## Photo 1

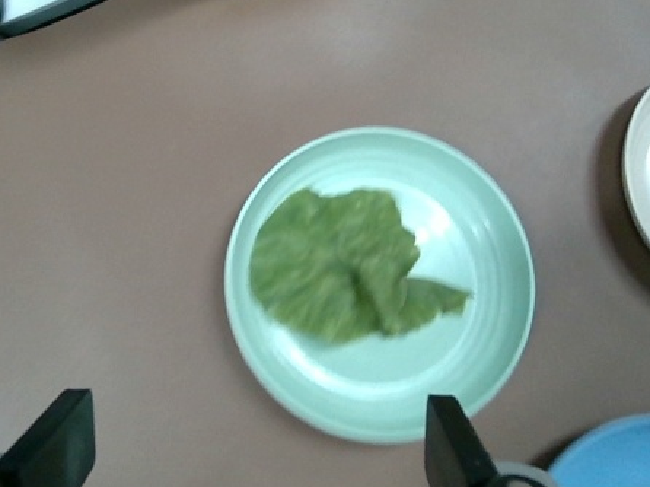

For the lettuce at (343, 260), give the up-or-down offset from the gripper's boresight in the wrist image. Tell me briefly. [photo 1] 1.1 centimeters up in the tool frame.
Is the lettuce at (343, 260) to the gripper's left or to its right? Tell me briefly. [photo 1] For the lettuce at (343, 260), it's right.
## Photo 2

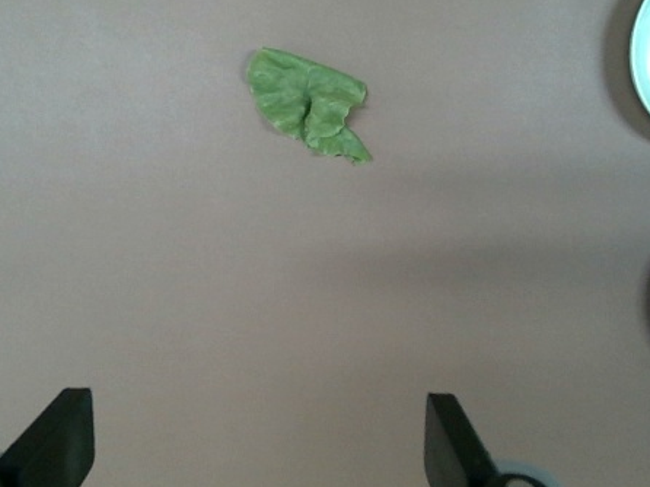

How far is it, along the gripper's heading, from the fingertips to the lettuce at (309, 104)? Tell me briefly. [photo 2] I'd say 40.9 centimeters.
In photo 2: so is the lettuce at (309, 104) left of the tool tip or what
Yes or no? no
